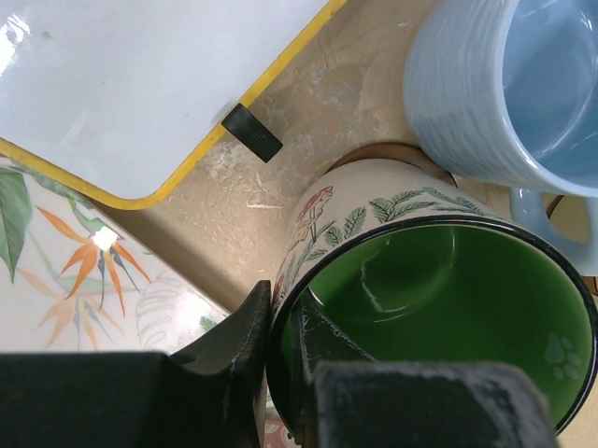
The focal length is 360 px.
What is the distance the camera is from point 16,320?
0.227m

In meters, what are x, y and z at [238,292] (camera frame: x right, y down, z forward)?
(-0.041, 0.041, 0.229)

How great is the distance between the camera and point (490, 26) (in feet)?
0.373

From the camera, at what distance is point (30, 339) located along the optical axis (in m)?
0.230

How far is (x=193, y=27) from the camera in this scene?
146 mm

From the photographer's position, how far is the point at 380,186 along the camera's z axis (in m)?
0.139

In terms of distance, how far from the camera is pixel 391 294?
0.214 meters

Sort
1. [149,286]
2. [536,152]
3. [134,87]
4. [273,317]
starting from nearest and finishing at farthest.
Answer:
1. [273,317]
2. [134,87]
3. [536,152]
4. [149,286]

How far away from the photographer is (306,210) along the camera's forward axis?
0.171 meters

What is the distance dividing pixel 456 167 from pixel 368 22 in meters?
0.089

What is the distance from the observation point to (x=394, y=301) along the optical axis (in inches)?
8.37

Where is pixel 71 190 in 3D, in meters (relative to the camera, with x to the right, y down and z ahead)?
(-0.133, -0.021, 0.206)

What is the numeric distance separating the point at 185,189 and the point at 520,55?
194 mm

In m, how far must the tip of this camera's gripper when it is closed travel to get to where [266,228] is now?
0.075

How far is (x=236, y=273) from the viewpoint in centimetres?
22.6

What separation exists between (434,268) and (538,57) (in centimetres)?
12.1

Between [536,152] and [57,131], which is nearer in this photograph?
[57,131]

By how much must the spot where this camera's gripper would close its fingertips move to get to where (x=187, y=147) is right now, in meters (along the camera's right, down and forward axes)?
(-0.048, -0.063, 0.026)

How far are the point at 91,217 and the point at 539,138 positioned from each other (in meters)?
0.255

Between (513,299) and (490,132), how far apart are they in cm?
6.7

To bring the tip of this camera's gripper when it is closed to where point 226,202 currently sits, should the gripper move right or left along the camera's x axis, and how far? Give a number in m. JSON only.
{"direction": "left", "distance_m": 0.037}

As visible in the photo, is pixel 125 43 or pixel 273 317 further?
pixel 125 43

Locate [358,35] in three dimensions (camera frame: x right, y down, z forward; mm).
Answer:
(29, -102, 191)

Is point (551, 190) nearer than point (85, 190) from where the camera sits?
Yes

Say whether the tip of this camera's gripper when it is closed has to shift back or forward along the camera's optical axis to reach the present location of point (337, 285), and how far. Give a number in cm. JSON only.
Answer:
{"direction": "forward", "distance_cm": 6.7}

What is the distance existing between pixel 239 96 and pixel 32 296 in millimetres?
181

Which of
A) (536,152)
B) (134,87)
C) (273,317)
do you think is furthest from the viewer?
(536,152)
